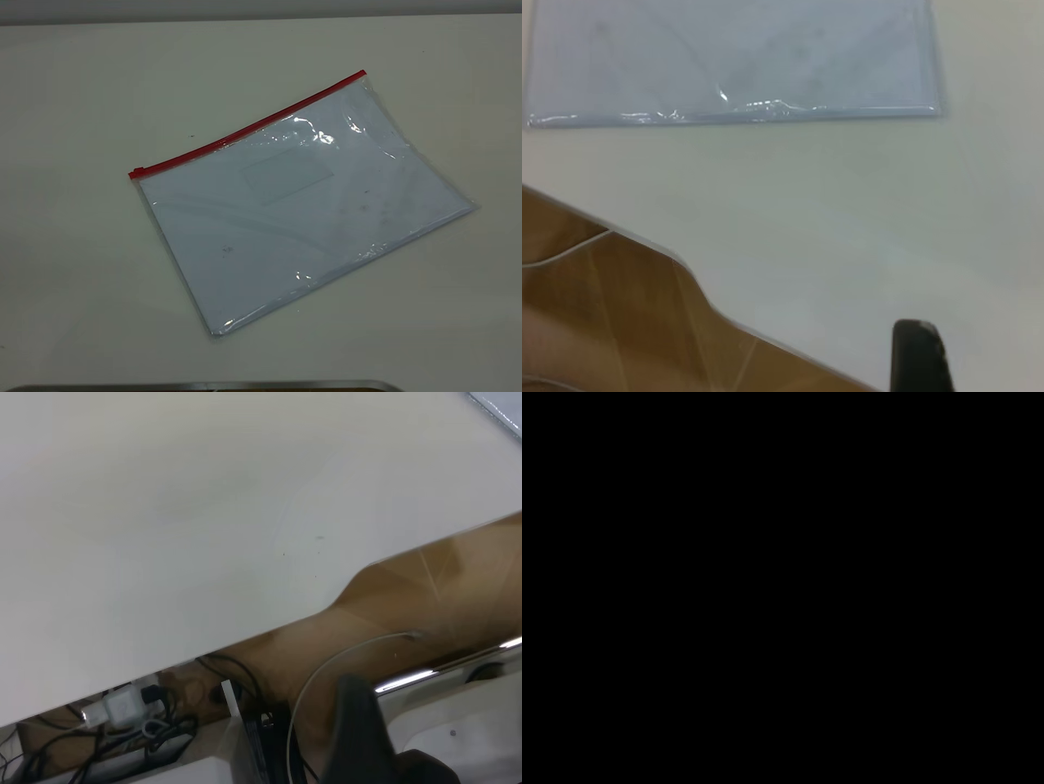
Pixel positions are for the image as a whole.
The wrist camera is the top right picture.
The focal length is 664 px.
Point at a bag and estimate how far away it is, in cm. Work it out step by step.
Pixel: (732, 14)
Endpoints: (532, 21), (931, 21)
Apparent span = 931 - 532 = 399 px
Actual span ≈ 31.8 cm
Depth = focal length × actual span / apparent span = 664 × 31.8 / 399 = 52.9 cm
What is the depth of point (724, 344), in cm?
128.8
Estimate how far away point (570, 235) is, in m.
1.36
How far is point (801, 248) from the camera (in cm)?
46.6
